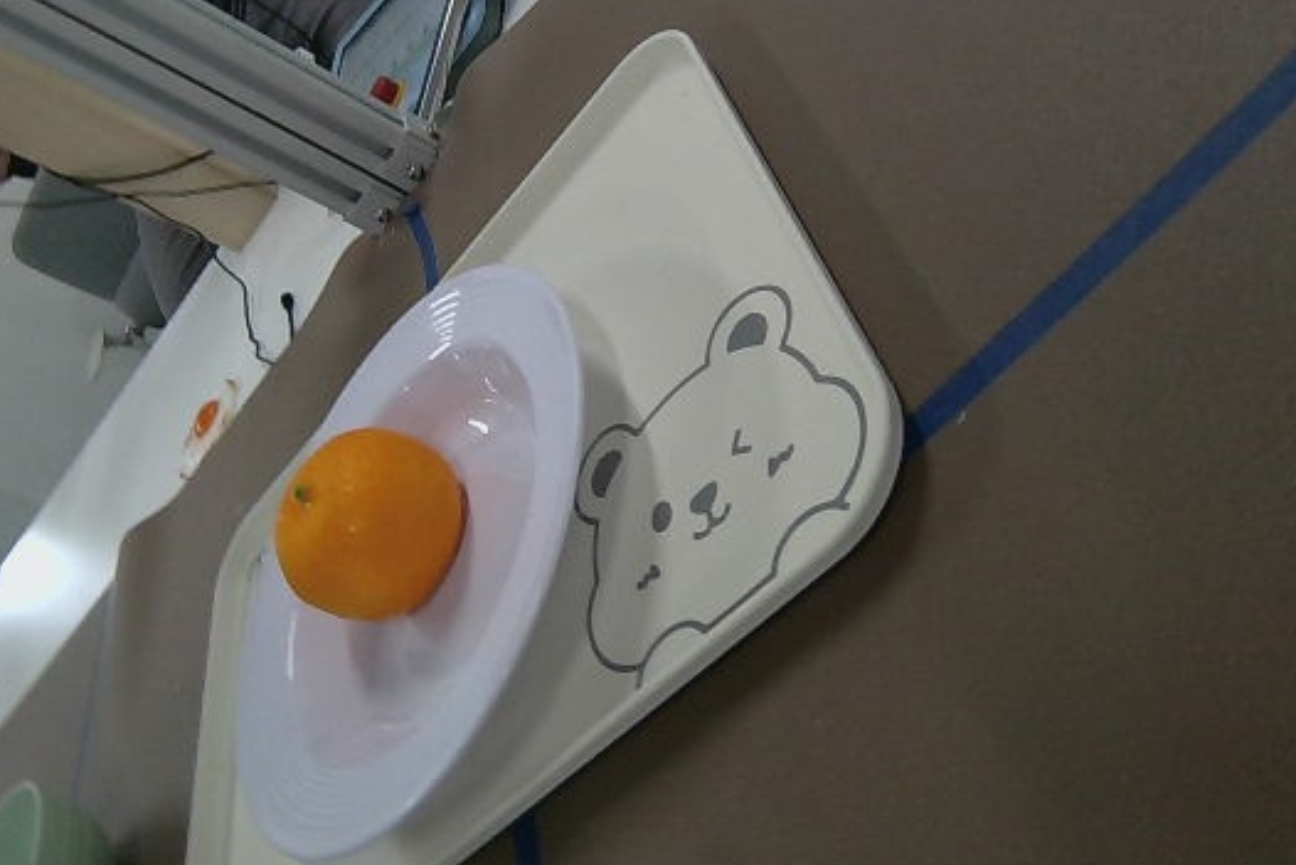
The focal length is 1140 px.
Query: If I'm looking through this camera, how far away is the plate?
Result: 460 millimeters
Query: Please work out how wide the orange near (373, 513) is.
Result: 70 millimeters
Query: What is the distance between the camera and the orange near (373, 513)?
Result: 426 millimeters
